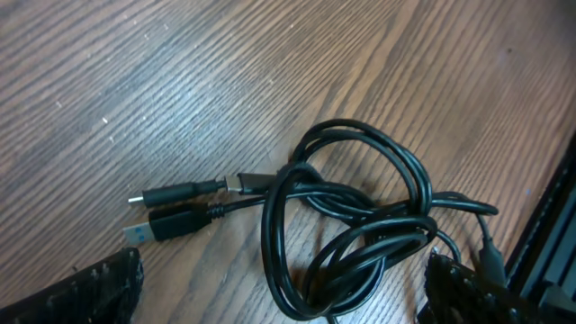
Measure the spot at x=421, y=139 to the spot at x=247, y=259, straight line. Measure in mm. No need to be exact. 153
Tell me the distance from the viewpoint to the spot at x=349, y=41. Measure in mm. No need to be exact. 209
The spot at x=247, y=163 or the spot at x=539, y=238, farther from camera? spot at x=539, y=238
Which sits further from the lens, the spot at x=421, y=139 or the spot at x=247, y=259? spot at x=421, y=139
